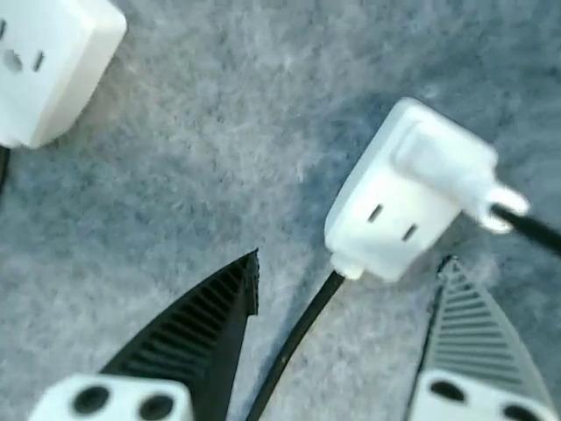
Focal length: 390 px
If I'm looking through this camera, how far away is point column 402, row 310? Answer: Roughly 16.7 cm
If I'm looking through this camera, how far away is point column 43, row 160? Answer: Roughly 16.5 cm
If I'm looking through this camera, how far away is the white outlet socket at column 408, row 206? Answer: Roughly 13.6 cm
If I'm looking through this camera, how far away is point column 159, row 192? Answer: Roughly 16.5 cm
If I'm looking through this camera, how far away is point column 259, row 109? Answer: Roughly 15.1 cm
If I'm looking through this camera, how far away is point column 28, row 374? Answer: Roughly 19.9 cm
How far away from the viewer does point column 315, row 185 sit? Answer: Roughly 15.7 cm
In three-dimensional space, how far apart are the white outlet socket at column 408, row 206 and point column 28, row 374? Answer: Roughly 20.1 cm
